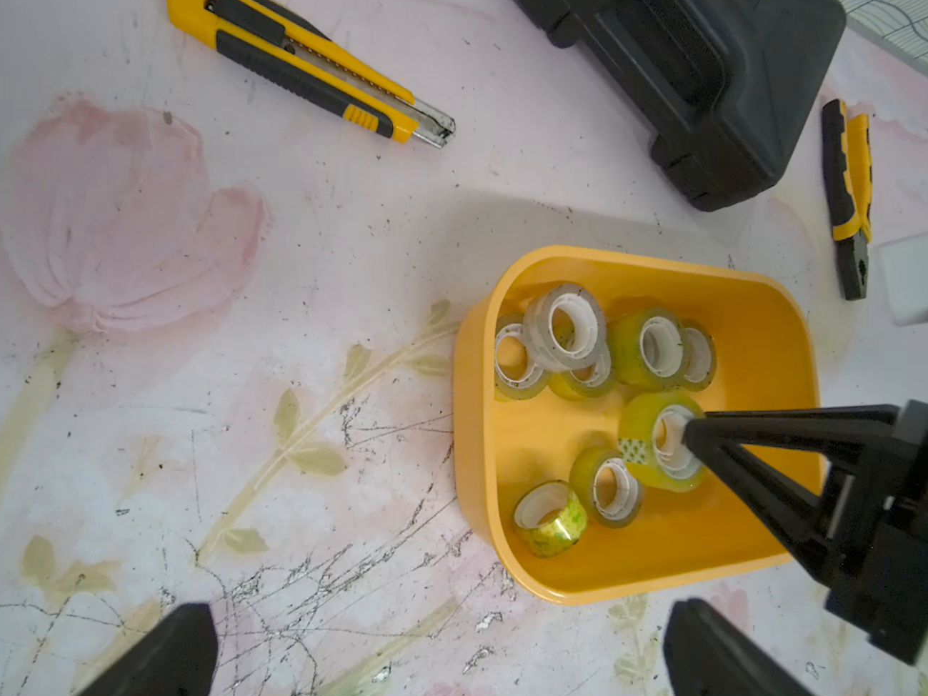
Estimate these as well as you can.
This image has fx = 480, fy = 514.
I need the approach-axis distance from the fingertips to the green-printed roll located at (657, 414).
That'd be 19 cm.
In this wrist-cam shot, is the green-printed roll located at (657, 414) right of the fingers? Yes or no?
yes
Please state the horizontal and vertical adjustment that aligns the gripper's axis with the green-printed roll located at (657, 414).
Shift 13 cm right and 7 cm down.
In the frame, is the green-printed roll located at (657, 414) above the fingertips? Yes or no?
Yes.
